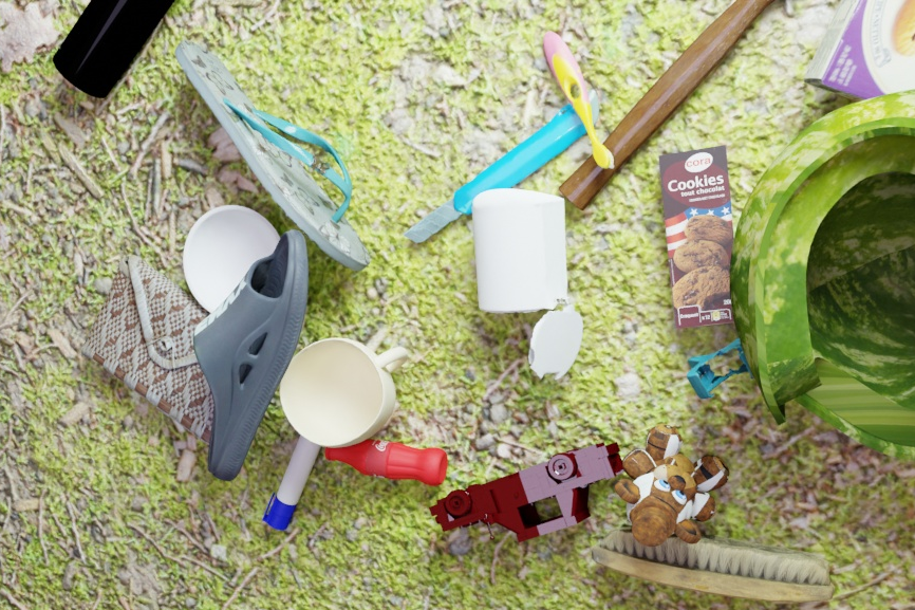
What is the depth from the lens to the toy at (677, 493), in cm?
80.9
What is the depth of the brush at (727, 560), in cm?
83.1
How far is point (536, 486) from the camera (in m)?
0.839
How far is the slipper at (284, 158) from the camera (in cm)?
87.6
